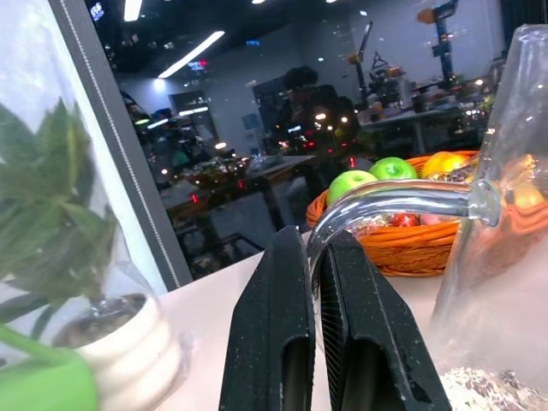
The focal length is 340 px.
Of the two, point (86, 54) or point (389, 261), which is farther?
point (86, 54)

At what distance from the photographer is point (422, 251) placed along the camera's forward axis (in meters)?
0.263

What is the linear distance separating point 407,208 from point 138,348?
0.852 ft

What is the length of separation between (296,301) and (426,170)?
0.352m

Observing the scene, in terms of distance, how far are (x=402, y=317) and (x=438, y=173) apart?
0.313 metres

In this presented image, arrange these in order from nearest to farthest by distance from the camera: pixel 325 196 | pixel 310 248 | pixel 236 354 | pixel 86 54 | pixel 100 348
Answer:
pixel 236 354
pixel 310 248
pixel 100 348
pixel 325 196
pixel 86 54

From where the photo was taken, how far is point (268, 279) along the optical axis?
7.1 cm

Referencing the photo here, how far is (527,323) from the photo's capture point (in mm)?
130

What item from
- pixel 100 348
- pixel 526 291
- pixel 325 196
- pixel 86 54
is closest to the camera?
pixel 526 291

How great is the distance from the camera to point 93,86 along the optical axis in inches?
32.66

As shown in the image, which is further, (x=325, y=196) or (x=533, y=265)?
(x=325, y=196)

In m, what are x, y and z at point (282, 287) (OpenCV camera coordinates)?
(0.001, 0.016, 0.068)

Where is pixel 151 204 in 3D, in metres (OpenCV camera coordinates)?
(-0.337, -0.014, 0.918)

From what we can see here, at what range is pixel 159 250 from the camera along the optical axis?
0.919 m

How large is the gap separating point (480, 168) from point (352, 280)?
54 mm

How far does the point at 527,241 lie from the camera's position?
0.328 feet

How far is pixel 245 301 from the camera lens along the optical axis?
6.9 centimetres

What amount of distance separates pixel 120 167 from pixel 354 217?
2.931ft

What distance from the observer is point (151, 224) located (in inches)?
35.90

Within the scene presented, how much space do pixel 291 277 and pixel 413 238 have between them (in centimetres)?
21.5

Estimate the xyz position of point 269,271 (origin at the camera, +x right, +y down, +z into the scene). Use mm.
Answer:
(-1, 13, 73)

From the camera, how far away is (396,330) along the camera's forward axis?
0.061 meters
